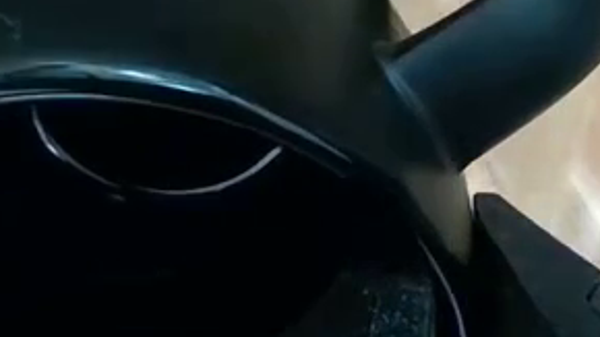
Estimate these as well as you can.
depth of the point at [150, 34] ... 7.6 centimetres
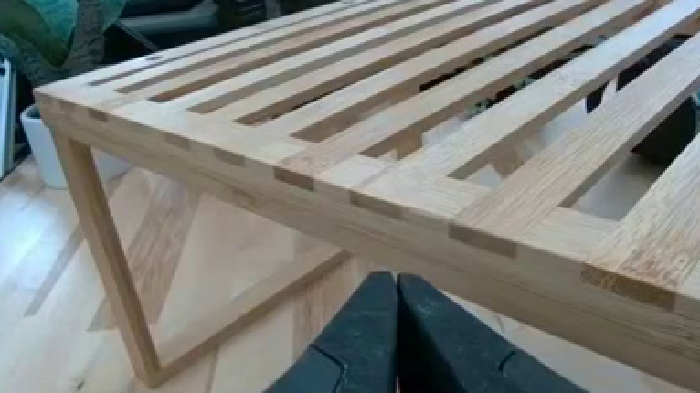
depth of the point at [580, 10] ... 30.7 centimetres
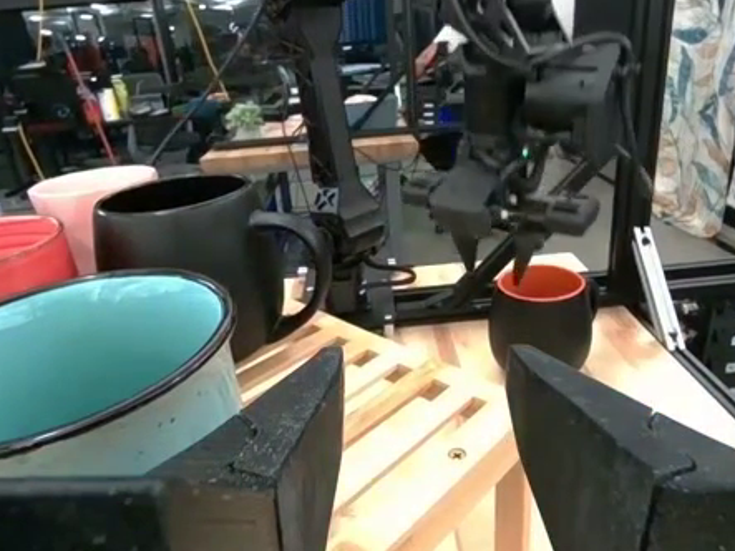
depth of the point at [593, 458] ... 7.1 centimetres
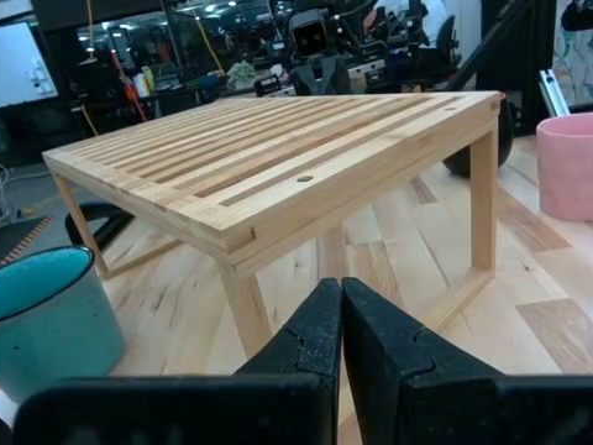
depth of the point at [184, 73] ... 355.1 centimetres
